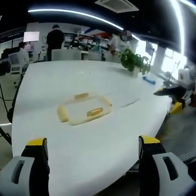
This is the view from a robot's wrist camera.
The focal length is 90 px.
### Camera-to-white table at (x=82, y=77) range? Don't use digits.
Fifty-seven centimetres.

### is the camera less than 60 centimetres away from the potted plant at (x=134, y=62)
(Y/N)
N.

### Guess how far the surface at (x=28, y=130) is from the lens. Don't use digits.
Eighteen centimetres.

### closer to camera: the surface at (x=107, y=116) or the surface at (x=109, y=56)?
The surface at (x=107, y=116).

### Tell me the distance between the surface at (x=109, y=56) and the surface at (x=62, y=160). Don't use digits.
One hundred eighty-nine centimetres.

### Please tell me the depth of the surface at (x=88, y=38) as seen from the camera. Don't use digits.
Four hundred thirty centimetres.

